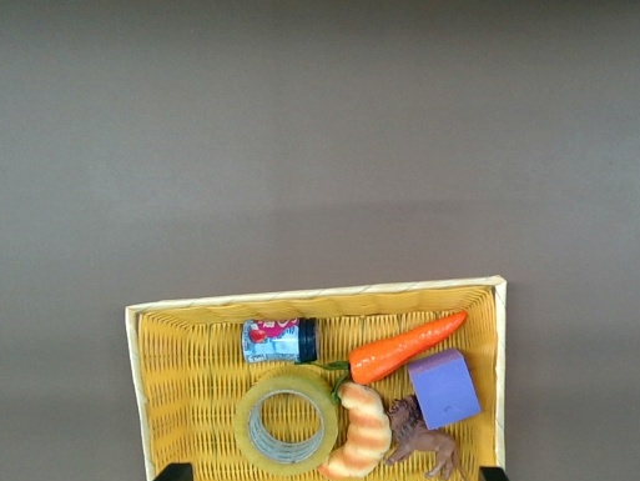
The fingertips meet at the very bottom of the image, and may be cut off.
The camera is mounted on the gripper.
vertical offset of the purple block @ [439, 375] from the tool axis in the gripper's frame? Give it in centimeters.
down by 5.6

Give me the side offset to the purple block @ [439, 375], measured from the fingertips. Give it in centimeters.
right by 8.4

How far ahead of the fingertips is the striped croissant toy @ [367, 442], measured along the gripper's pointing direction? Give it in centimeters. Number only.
35.9

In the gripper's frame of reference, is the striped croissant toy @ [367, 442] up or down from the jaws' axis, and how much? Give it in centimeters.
down by 13.9

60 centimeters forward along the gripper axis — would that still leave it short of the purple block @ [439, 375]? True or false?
False

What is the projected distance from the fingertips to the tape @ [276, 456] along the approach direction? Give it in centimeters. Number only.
35.5

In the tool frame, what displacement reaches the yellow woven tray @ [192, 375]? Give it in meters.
left by 0.195 / down by 0.072 / forward by 0.395

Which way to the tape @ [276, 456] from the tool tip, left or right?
left

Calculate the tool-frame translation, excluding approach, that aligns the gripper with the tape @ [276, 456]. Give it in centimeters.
left by 9.2 / down by 15.4

